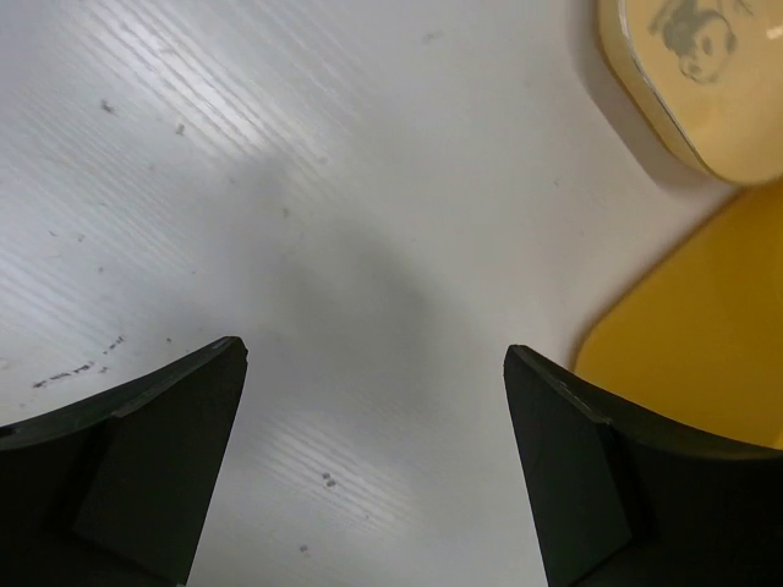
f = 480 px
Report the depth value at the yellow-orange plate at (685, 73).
23.8 cm
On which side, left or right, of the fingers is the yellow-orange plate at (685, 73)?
right
